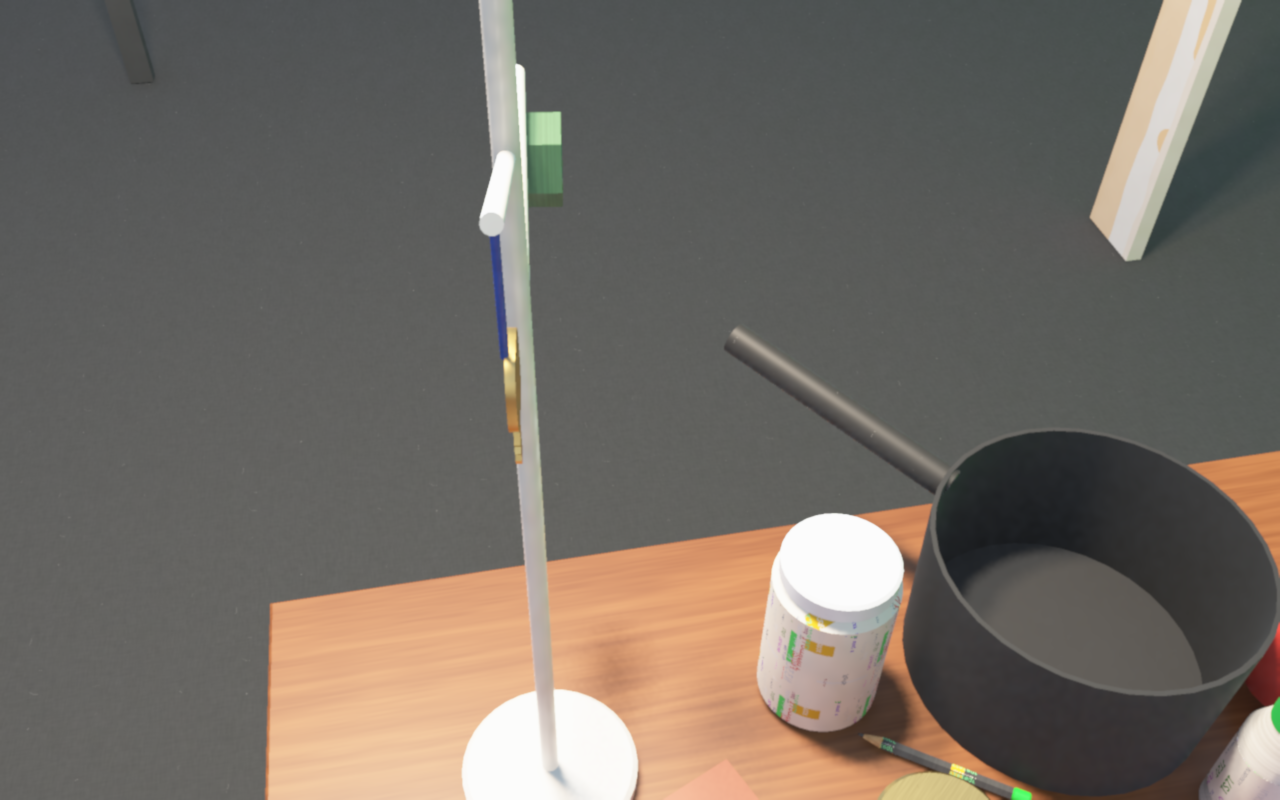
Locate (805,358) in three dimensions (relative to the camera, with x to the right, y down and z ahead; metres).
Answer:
(0.290, -0.073, 2.056)

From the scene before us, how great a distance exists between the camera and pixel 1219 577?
2.424 feet

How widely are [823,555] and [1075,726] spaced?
16.7 centimetres

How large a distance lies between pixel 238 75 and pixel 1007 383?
187.6 centimetres

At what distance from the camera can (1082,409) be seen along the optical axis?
1974mm

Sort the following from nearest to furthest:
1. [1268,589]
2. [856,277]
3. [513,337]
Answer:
[513,337] → [1268,589] → [856,277]

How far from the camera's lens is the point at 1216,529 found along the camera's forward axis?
735 millimetres

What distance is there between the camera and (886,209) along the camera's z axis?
7.838ft

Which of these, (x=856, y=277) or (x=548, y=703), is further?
(x=856, y=277)

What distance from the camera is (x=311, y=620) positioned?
0.783m

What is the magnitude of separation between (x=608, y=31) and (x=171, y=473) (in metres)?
1.642

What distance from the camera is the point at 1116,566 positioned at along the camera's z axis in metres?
0.817

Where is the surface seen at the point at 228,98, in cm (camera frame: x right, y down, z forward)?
(-93.5, -68.5, 266.2)

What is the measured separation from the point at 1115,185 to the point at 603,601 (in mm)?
1837

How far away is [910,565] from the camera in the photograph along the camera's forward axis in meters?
0.825

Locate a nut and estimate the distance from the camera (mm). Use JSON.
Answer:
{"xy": [544, 159], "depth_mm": 530}

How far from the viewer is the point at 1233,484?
2.906ft

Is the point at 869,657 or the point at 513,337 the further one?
the point at 869,657

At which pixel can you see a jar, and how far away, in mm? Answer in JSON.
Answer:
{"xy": [829, 621], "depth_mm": 652}
